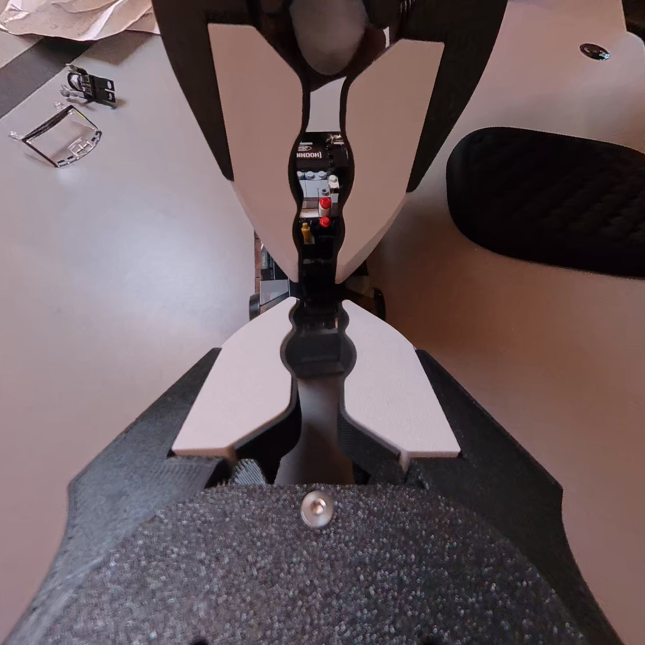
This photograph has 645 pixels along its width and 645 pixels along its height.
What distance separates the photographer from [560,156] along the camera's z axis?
221mm

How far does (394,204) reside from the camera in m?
0.107

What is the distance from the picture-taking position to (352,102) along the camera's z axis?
0.086 metres

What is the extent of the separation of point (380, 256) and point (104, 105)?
0.913 ft

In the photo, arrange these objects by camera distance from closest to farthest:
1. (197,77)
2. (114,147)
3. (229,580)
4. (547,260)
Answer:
(229,580)
(197,77)
(547,260)
(114,147)

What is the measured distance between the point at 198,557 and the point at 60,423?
0.523 feet

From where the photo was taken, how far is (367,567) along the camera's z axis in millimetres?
42

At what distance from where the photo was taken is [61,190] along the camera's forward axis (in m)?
0.202

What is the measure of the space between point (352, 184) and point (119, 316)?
0.161 meters

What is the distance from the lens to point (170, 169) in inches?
8.56

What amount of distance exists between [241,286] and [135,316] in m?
0.067

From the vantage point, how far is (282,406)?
7.3 centimetres

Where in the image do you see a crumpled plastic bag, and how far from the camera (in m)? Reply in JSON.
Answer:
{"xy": [70, 17], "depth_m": 0.263}

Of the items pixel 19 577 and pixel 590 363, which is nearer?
pixel 19 577

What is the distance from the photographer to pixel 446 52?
0.255ft

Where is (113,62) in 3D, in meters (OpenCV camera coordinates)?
(-0.202, -0.252, 0.262)

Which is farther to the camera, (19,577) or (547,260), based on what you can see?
(547,260)

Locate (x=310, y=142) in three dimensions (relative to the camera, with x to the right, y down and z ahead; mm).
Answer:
(-9, -132, 199)

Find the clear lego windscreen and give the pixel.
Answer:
[59,143]

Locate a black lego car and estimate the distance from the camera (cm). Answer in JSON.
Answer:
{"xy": [321, 209], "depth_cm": 17.7}
